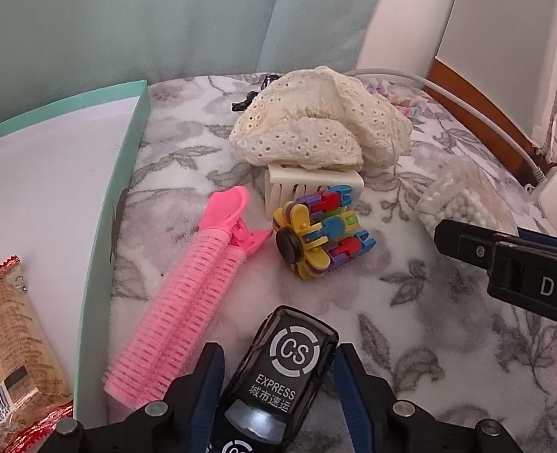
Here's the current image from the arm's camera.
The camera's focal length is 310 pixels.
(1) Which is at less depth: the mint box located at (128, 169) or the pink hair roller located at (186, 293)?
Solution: pink hair roller
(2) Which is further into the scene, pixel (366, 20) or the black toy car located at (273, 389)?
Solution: pixel (366, 20)
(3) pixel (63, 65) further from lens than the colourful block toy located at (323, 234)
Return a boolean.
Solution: True
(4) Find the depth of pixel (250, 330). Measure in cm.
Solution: 12.8
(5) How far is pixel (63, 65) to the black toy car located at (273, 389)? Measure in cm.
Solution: 34.1
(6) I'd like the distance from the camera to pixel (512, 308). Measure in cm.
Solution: 14.5
